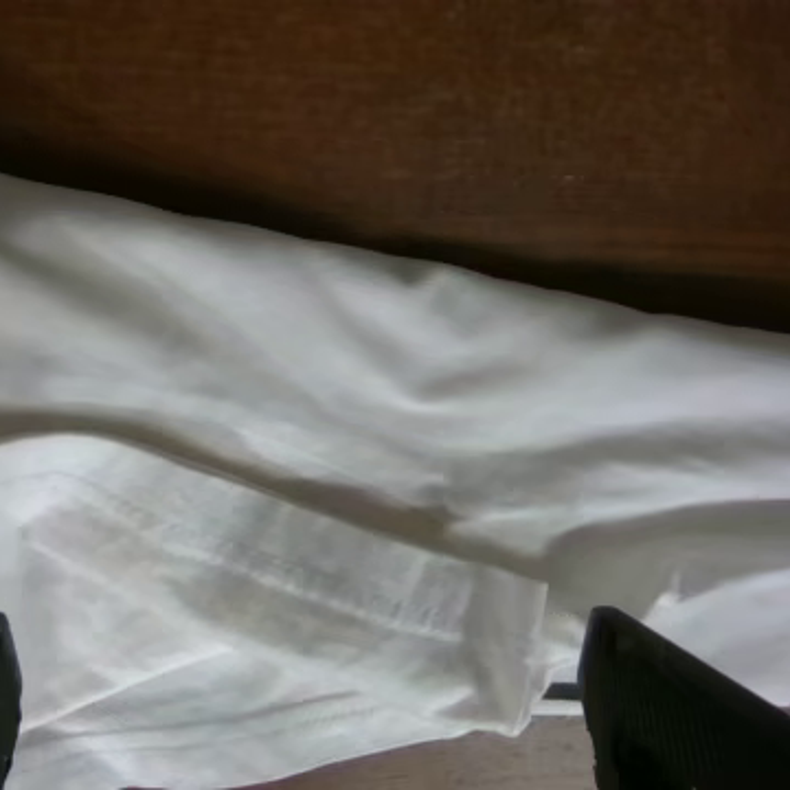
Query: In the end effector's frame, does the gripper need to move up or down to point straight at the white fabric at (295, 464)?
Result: Down.
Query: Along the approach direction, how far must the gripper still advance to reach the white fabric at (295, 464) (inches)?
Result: 3.5 inches.
